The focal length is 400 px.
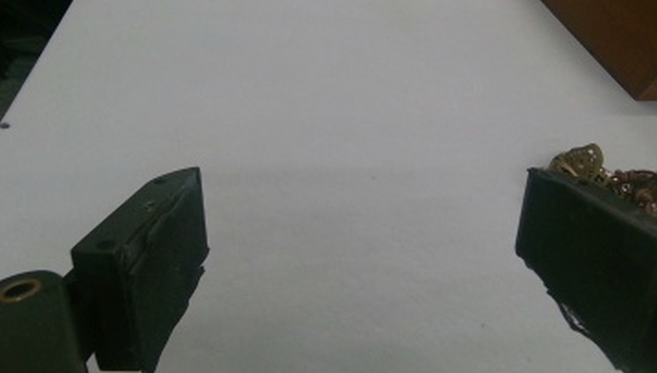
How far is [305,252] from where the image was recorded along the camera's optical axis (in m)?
0.144

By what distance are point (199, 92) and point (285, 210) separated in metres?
0.081

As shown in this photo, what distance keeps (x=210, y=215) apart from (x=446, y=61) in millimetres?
164

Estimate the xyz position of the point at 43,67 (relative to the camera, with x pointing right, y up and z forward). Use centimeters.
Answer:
(-14.3, 6.0, 19.3)

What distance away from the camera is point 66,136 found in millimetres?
166

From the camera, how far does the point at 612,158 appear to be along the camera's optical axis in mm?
195

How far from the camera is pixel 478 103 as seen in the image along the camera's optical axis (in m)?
0.210

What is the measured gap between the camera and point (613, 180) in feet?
0.562

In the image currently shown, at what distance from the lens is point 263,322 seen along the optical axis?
127 mm

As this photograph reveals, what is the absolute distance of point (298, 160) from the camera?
0.561ft

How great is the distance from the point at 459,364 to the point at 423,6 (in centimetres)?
23.7

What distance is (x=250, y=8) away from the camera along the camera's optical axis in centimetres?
24.7

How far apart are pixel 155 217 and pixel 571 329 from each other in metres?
0.137

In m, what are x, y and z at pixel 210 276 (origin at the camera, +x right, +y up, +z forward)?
(-0.041, -0.031, 0.136)

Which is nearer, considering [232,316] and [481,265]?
[232,316]

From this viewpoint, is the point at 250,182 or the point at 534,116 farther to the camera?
the point at 534,116

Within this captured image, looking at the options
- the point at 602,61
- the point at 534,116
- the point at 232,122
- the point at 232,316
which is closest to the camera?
the point at 232,316

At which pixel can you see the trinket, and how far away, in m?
[617,179], 0.172 m
